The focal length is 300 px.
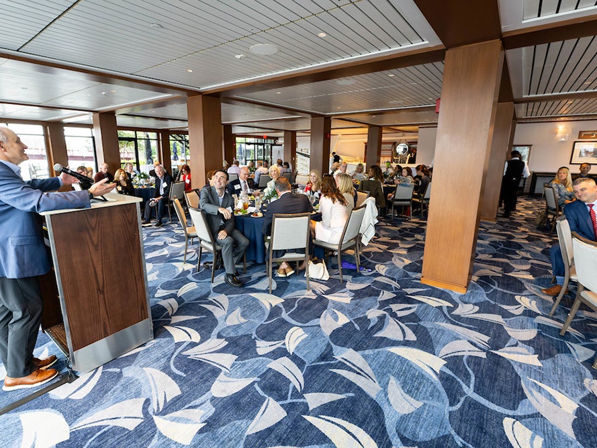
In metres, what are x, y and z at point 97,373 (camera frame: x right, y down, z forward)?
(-1.51, 1.12, 2.25)

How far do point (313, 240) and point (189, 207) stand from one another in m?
1.77

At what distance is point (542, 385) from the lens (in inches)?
86.1

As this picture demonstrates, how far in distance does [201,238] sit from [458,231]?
126 inches

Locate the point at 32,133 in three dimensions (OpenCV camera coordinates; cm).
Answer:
(-1150, -392, 1297)

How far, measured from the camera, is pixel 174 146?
19.5 m

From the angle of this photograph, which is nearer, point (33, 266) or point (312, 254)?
point (33, 266)

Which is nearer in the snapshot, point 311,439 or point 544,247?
point 311,439

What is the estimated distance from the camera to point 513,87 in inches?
229

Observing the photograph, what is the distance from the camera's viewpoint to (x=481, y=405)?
6.60 feet

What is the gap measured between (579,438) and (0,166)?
383 cm

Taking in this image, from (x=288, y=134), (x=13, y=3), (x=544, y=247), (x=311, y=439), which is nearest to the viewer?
(x=311, y=439)

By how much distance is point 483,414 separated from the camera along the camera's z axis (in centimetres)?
194

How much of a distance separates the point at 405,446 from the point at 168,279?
10.7 feet

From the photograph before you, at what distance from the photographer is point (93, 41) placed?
12.5 feet

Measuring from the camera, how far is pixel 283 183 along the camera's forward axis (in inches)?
150

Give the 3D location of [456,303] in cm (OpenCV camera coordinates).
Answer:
(178, 89, 338)

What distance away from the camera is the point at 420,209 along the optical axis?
7.87m

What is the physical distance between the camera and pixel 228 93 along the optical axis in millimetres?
6478

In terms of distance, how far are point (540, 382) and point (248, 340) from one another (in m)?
2.30

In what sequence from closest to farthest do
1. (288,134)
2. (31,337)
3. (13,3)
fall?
(31,337), (13,3), (288,134)

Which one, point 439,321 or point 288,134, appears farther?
point 288,134

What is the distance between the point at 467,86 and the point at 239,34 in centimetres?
266
